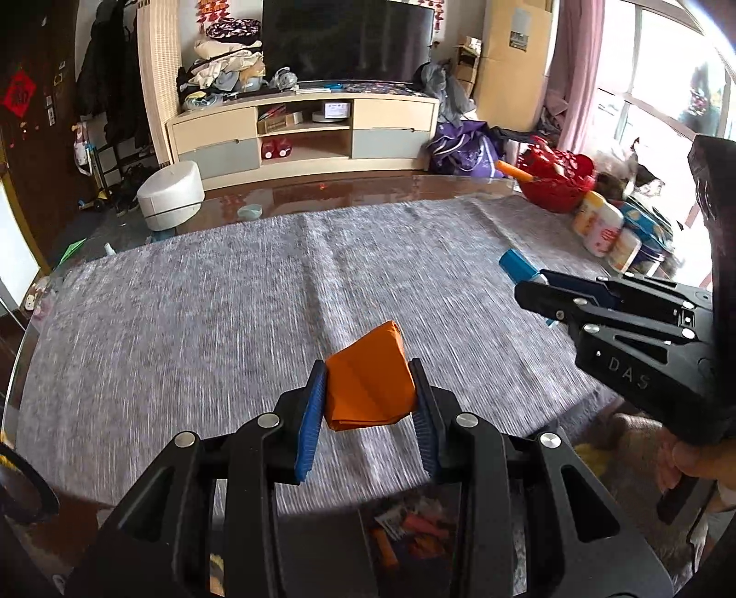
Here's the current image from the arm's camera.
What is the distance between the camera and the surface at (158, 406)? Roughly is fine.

about 20 centimeters

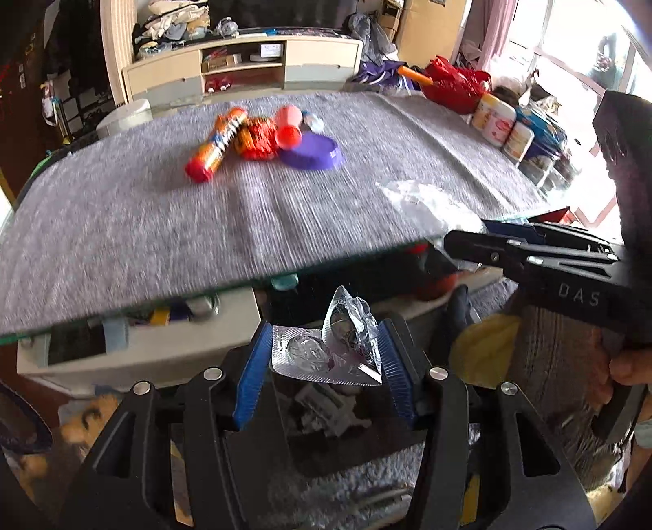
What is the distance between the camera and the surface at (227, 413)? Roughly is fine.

about 6 centimeters

